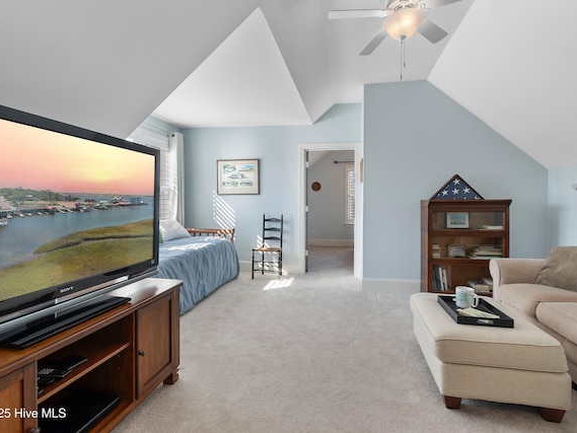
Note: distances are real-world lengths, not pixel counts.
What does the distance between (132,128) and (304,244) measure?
3.25 meters

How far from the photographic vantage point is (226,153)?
5.18 meters

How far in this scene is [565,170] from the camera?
3297mm

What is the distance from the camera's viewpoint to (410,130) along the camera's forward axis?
3.86m

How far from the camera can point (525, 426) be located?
1.55 metres

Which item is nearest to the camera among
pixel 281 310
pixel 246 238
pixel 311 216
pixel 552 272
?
pixel 552 272

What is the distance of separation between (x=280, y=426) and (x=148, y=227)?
4.33ft

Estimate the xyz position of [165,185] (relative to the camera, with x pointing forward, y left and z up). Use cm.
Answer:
(488, 187, 48)

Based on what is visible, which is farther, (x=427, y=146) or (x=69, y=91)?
(x=427, y=146)

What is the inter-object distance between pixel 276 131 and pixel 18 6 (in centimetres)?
391

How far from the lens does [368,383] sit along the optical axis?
1937mm

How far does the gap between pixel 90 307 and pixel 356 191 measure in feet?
12.9

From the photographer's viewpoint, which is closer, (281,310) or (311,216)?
(281,310)

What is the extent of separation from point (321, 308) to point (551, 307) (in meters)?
1.94

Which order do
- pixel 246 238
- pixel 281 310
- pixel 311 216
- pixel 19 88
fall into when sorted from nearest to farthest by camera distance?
pixel 19 88 < pixel 281 310 < pixel 246 238 < pixel 311 216

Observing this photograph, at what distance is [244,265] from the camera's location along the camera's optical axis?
518cm

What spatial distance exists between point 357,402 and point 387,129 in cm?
315

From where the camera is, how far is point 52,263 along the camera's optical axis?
1.33 m

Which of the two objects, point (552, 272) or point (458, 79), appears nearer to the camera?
point (552, 272)

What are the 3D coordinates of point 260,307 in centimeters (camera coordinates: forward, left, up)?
(339, 30, -98)

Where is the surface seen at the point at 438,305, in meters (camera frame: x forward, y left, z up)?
(2.15, -1.04, -0.62)

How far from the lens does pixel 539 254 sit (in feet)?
12.0

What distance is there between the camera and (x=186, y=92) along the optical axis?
11.6 feet
